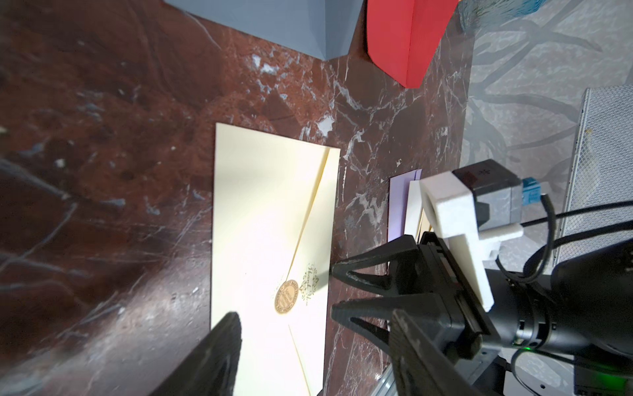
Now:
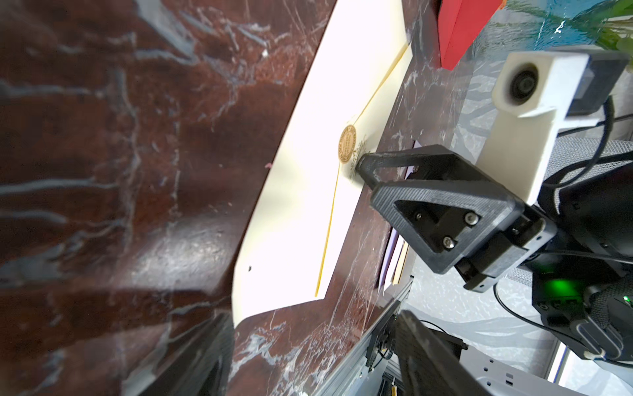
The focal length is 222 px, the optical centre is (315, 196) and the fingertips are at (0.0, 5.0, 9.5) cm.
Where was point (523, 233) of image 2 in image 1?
[470, 345]
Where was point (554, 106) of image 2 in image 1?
[460, 232]
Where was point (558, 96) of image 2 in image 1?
[459, 225]
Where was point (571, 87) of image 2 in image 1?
[470, 216]
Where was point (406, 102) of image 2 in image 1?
[357, 165]
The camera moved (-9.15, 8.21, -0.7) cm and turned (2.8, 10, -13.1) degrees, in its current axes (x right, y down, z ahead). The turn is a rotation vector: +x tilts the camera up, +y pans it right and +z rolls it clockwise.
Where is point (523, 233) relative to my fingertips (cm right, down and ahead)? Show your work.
In image 1: (470, 345)
Lens distortion: small
Without the rotation = (470, 345) rotated by (-2.8, -10, 13.1) degrees = (387, 373)
Shift in y = 373 - 233 = 140 px
Pixels from centre = 373 - 196 = 177 px
Depth = (focal length * move down - pixels from centre * move ahead) / shift = (222 * 8.21 - 177 * (-0.7)) / 140 = (1822.62 - (-123.9)) / 140 = 1946.52 / 140 = 13.9 cm
Right of the camera ≈ 13.1 cm
Down from the camera ≈ 2.1 cm
Offset = (right, down, depth) - fingertips = (13.1, 2.1, 13.9) - (0.0, 5.0, 9.5) = (13.1, -2.9, 4.4) cm
Between the fingers? no
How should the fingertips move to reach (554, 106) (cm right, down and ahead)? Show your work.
In image 1: (460, 232)
Lens distortion: small
Without the rotation = (460, 232) rotated by (-2.8, -10, 13.1) degrees = (400, 265)
Shift in y = 265 - 106 = 159 px
Pixels from centre = 265 - 196 = 69 px
Depth = (focal length * move down - pixels from centre * move ahead) / shift = (222 * 8.21 - 69 * (-0.7)) / 159 = (1822.62 - (-48.3)) / 159 = 1870.92 / 159 = 11.8 cm
Right of the camera ≈ 12.8 cm
Down from the camera ≈ -4.5 cm
Offset = (right, down, depth) - fingertips = (12.8, -4.5, 11.8) - (0.0, 5.0, 9.5) = (12.8, -9.5, 2.3) cm
Between the fingers? no
